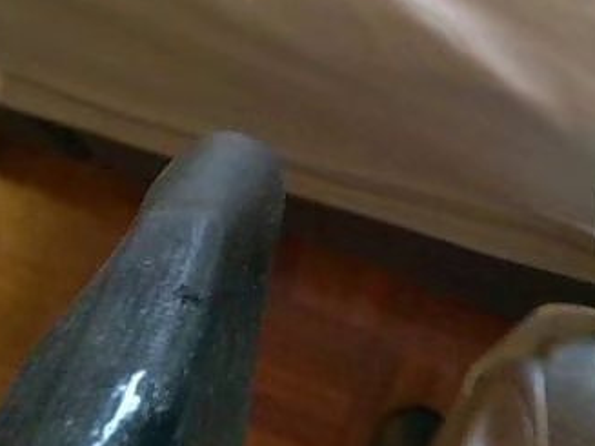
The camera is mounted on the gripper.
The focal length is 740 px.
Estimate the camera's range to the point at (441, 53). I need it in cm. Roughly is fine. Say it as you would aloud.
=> Twenty-five centimetres
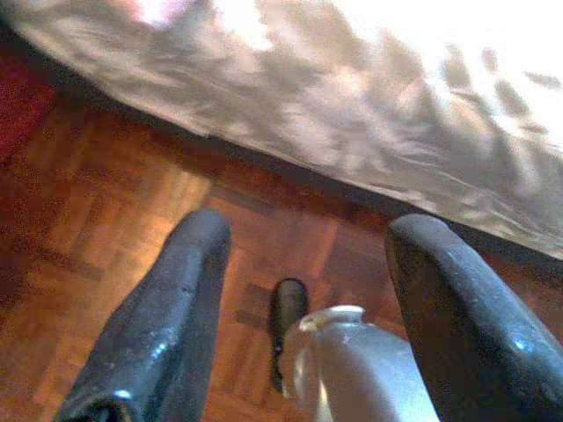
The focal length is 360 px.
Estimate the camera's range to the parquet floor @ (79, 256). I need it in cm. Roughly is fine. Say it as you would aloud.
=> Sixty-seven centimetres
